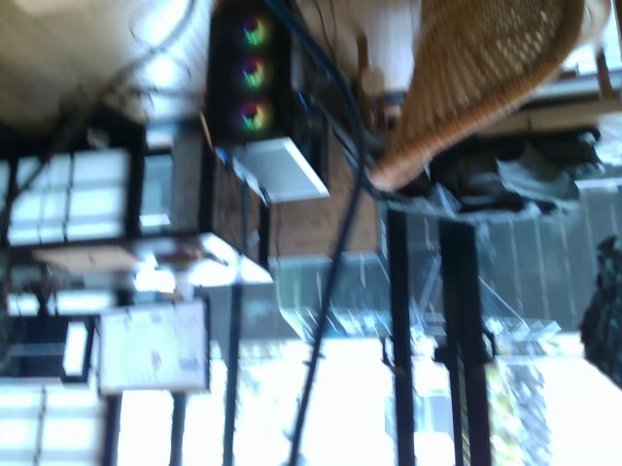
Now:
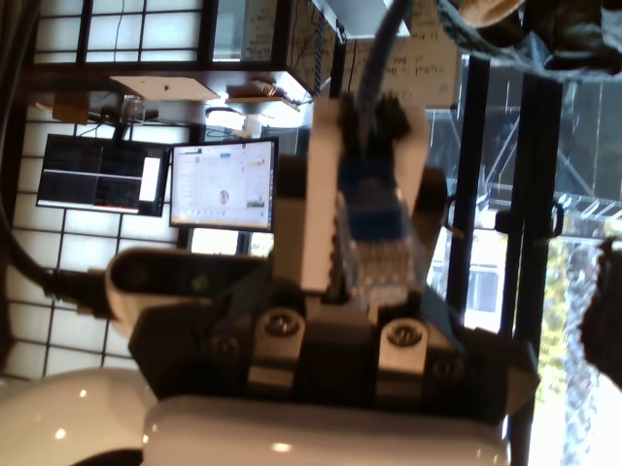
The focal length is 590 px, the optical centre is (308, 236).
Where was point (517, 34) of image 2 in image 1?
[425, 186]
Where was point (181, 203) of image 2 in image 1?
[110, 372]
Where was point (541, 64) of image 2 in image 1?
[452, 210]
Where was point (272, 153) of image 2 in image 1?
[205, 314]
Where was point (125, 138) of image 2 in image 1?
[51, 312]
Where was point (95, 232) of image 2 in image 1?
[17, 412]
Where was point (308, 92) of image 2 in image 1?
[237, 251]
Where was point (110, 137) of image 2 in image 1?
[35, 313]
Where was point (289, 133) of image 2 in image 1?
[221, 291]
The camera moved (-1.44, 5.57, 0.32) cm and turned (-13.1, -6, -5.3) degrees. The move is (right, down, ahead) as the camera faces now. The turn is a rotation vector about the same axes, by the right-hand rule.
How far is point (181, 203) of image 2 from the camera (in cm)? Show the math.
Same point in image 1: (110, 372)
Lens distortion: small
With the camera's turn undone = (110, 372) rotated by (13.1, 6, 5.3) degrees = (175, 218)
Parallax in y = 218 − 203 = 15 px
Pixels from centre = 218 − 236 = -18 px
Depth = (focal length × move down − pixels from centre × move ahead) ÷ parallax = (590 × 5.57 − (-18) × 0.32) ÷ 15 = (3286.3 − (-5.76)) ÷ 15 = 3292.06 ÷ 15 = 219.5 cm
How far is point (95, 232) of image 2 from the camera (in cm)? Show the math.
Same point in image 1: (17, 412)
Lens distortion: small
With the camera's turn undone = (17, 412) rotated by (13.1, 6, 5.3) degrees = (91, 245)
Parallax in y = 245 − 232 = 13 px
Pixels from centre = 245 − 236 = 9 px
Depth = (focal length × move down − pixels from centre × move ahead) ÷ parallax = (590 × 5.57 − 9 × 0.32) ÷ 13 = (3286.3 − 2.88) ÷ 13 = 3283.42 ÷ 13 = 252.6 cm
